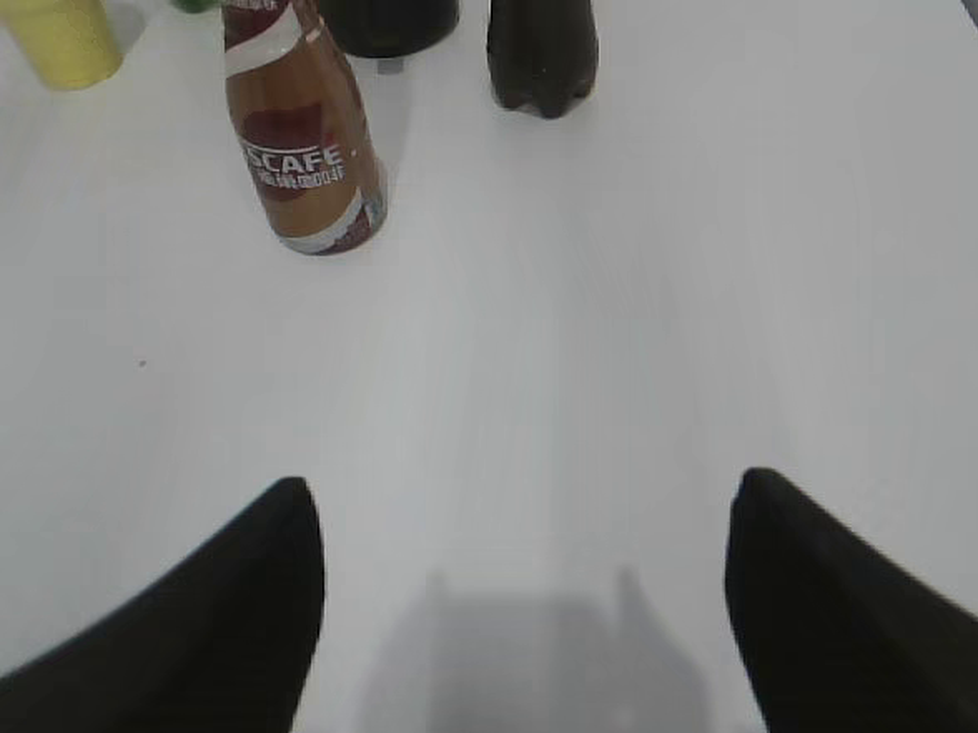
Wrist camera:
Query: Which way does the cola bottle located at (541, 40) slide in the picture if it's pulled toward the cup located at (64, 37), left or right?
Result: left
Query: If someone wants the gripper to back off from the cup located at (64, 37), which way, right or left, should they move it in the camera's view?
Result: right
